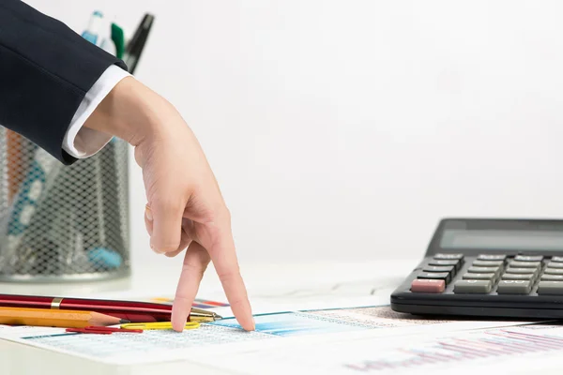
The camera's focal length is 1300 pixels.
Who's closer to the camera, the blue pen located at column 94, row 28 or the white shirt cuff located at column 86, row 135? The white shirt cuff.
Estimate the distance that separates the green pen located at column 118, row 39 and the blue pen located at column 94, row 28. 0.1 feet.
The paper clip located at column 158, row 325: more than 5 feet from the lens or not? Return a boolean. False
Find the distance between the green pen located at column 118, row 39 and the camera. 4.1 feet.
